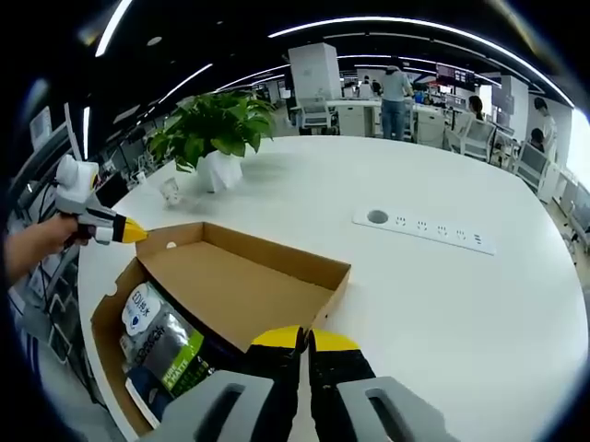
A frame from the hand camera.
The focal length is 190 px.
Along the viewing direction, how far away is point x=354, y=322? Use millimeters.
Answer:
212 millimeters
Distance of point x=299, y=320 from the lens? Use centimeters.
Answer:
17.0 centimeters
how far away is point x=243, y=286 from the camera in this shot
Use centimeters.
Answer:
21.1 centimeters
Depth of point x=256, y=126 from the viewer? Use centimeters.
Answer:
45.0 centimeters
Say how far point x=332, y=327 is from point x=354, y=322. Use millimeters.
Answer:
27 millimeters
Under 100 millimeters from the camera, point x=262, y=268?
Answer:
no
